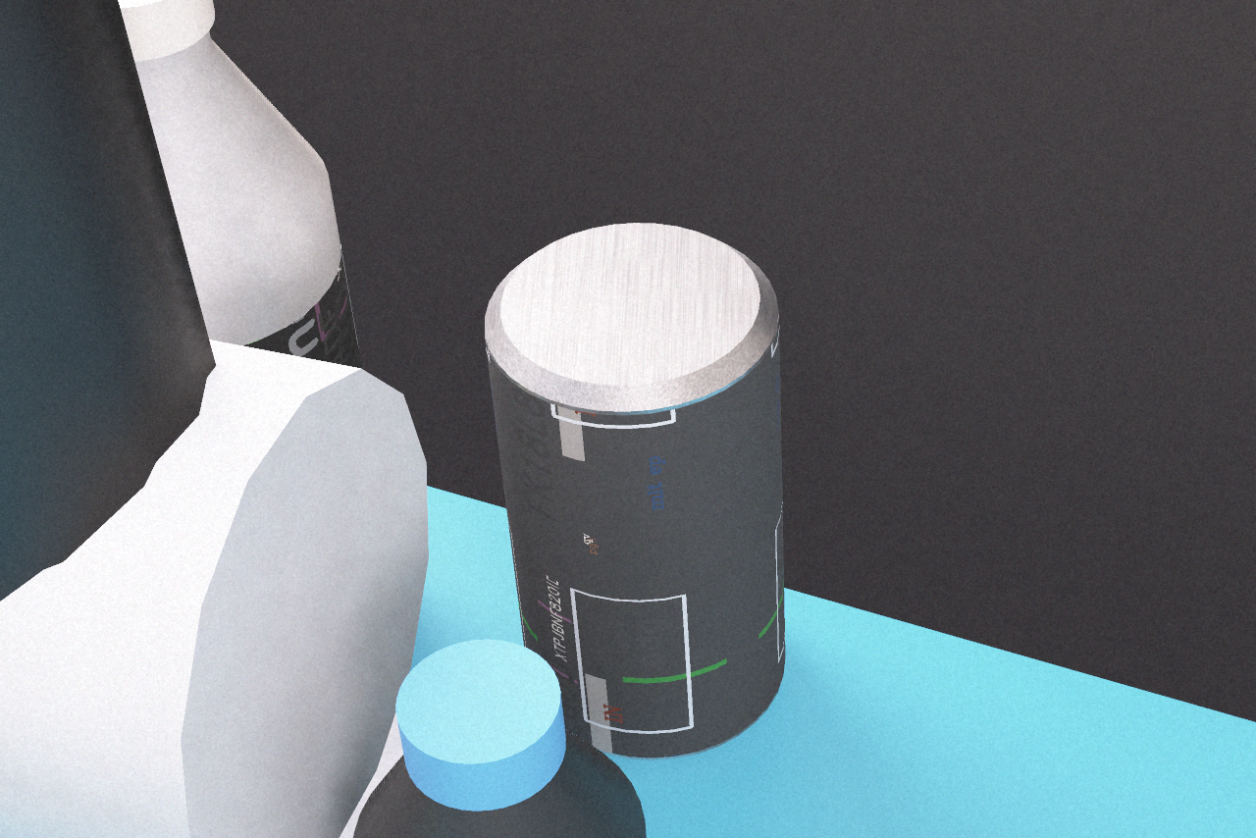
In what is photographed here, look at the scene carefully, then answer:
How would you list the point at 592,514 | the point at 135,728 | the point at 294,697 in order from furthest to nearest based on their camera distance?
1. the point at 592,514
2. the point at 294,697
3. the point at 135,728

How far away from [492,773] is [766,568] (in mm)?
151

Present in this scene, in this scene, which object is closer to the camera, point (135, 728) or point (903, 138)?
point (135, 728)

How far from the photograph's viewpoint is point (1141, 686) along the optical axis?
108.2cm

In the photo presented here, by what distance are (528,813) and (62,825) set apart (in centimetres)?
8.6

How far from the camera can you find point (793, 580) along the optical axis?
3.741 ft

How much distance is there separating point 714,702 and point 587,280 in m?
0.11

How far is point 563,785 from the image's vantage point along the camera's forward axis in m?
0.42

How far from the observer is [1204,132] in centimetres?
87.8

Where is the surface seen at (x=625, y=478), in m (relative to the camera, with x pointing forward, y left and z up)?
(0.505, 0.001, -0.013)

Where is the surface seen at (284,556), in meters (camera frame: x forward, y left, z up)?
(0.426, 0.063, -0.025)

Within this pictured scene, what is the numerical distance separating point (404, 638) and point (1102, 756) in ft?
0.60

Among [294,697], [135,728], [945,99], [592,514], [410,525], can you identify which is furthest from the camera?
[945,99]

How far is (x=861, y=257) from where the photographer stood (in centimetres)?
99.0

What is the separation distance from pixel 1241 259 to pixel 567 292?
0.47 m

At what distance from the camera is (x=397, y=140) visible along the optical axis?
1.07 meters

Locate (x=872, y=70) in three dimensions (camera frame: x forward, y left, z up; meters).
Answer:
(0.926, -0.098, 0.140)

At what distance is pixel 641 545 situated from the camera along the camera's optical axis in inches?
20.40

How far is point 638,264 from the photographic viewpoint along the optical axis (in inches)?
20.62

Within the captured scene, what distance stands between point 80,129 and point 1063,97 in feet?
1.95

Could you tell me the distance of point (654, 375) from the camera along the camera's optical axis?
0.49 metres

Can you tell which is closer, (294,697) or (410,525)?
(294,697)

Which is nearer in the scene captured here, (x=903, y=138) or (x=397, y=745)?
(x=397, y=745)
